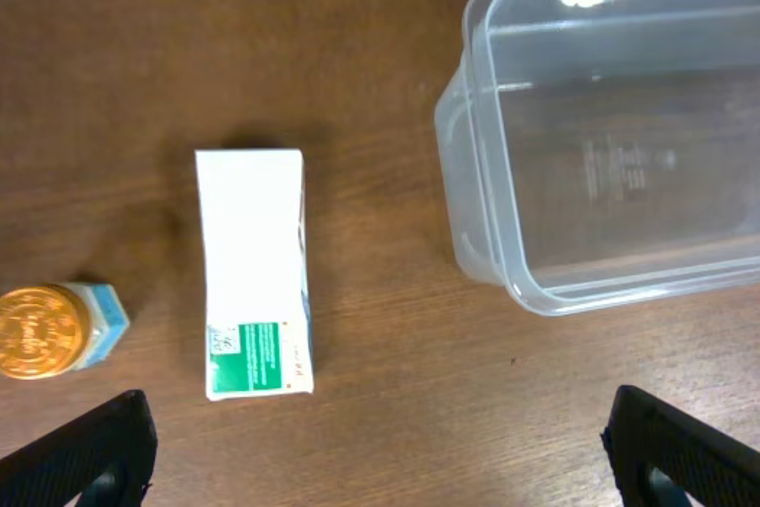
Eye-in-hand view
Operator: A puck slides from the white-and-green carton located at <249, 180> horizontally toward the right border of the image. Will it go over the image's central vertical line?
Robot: Yes.
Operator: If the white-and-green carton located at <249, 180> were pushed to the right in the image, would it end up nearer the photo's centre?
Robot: Yes.
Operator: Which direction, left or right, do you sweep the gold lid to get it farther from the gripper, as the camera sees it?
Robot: Left.
